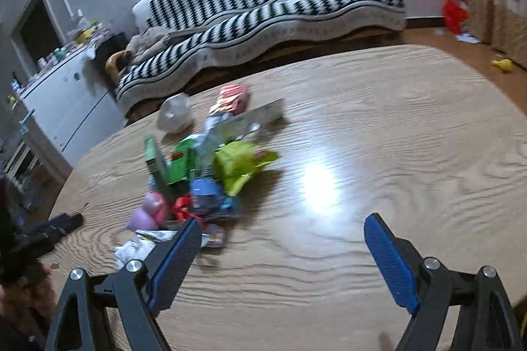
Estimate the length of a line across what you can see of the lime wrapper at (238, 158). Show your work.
Actual span ≈ 5.2 cm
Edge pixels: (226, 144), (254, 176)
Apparent span = √((254 − 226)² + (176 − 144)²) = 43 px
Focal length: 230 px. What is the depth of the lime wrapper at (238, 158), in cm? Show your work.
Distance from the camera = focal length × actual span / apparent span = 230 × 5.2 / 43 = 27.8 cm
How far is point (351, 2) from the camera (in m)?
0.84
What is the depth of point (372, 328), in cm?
13.8
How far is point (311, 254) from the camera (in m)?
0.20
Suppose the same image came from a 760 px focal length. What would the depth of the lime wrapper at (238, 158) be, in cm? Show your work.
Distance from the camera = focal length × actual span / apparent span = 760 × 5.2 / 43 = 91.9 cm
